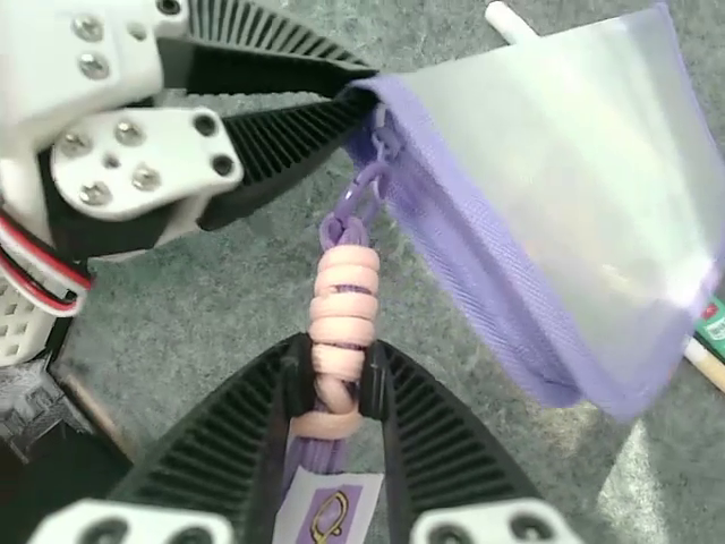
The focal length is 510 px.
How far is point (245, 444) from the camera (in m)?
0.09
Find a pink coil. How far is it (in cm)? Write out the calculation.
Position in the image: (343, 308)
Edge pixels: (323, 439), (354, 245)
Size in the image = sqrt((354 - 323)^2 + (439 - 245)^2) = 196 px
Real size ≈ 4.7 cm
Distance = focal length * real size / size in the image = 510 * 4.7 / 196 = 12.2 cm
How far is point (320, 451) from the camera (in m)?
0.13
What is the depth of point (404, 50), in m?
0.27
